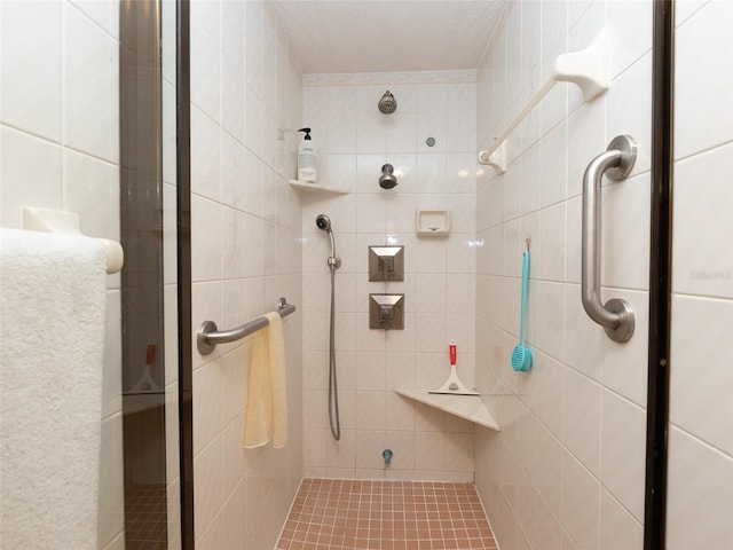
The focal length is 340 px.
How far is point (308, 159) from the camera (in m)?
1.712
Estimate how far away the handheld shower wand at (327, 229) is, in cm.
183.0
